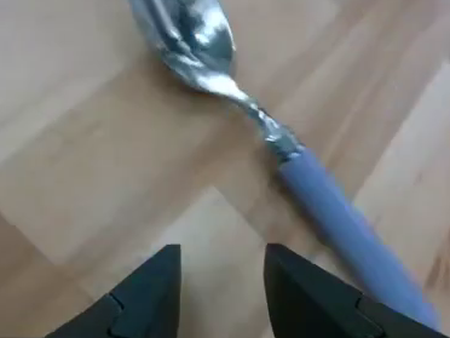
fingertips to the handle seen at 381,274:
5.6 cm.
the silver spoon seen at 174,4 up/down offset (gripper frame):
Up 6.9 cm.
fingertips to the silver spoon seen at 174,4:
7.7 cm.
